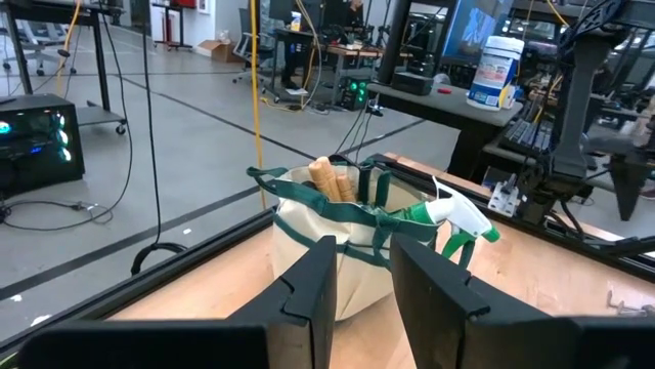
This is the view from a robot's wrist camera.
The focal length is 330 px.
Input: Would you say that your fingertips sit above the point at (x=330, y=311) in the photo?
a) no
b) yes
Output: b)
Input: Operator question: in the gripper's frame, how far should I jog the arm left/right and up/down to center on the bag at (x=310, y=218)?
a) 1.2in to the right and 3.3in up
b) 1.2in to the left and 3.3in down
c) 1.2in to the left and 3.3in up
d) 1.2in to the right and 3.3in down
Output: b)
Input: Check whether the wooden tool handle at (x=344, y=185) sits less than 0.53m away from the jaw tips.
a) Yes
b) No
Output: a)
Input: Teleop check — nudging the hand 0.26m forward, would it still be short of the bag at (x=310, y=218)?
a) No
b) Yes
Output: a)
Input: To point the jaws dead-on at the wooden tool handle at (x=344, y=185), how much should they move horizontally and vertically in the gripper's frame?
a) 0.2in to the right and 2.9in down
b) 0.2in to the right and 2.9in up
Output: a)
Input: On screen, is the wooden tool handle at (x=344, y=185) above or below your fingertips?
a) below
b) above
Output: b)
